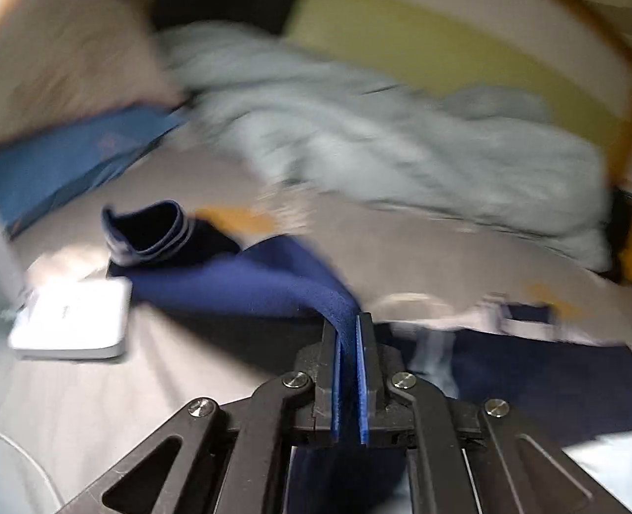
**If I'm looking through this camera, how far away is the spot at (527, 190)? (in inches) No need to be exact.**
23

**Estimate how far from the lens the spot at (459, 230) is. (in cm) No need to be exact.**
58

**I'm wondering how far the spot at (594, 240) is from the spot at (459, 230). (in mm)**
474

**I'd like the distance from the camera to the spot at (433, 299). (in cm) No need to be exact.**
40

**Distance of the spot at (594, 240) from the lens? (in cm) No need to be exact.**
58

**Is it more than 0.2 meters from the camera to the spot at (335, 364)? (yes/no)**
No

